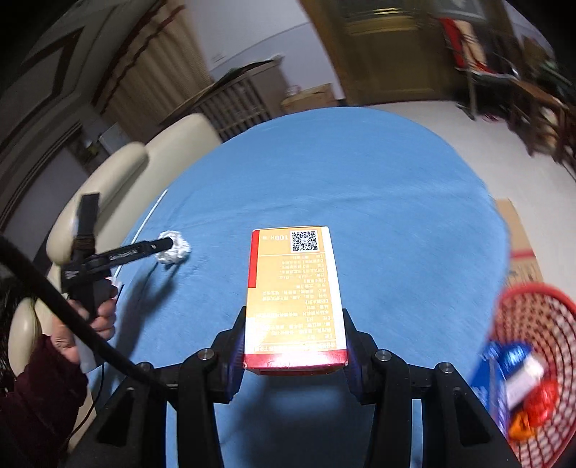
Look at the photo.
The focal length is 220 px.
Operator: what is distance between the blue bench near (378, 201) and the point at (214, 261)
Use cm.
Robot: 19.2 centimetres
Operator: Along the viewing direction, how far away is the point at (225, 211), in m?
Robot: 0.316 metres
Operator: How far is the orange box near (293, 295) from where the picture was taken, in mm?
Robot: 109 millimetres
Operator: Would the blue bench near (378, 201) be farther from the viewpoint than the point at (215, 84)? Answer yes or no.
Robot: no
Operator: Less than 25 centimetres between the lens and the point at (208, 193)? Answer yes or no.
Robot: no
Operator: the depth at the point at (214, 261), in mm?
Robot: 251 millimetres
